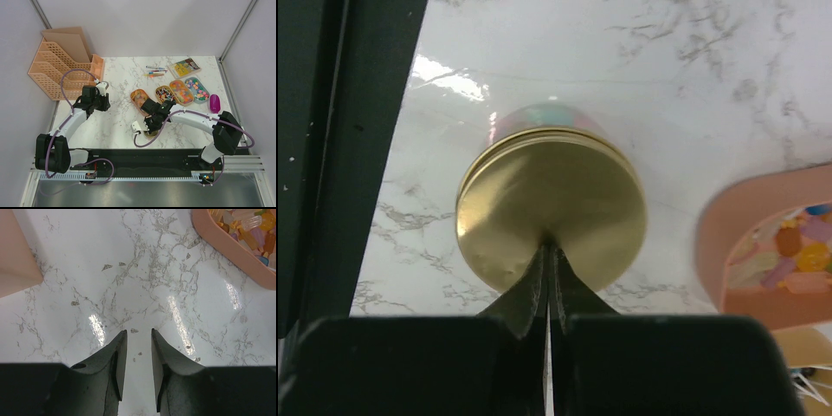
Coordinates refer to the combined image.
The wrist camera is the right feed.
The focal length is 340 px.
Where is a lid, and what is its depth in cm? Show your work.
Location: (551, 208)
Edge pixels: (456, 210), (644, 208)
Apparent size = sqrt((644 - 456)^2 + (210 - 208)^2) = 188 px
Actual size: about 7.8 cm
Depth = focal length * actual size / apparent size = 340 * 7.8 / 188 = 14.1 cm
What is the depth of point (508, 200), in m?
0.14
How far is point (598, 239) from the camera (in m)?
0.15
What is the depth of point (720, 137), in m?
0.20
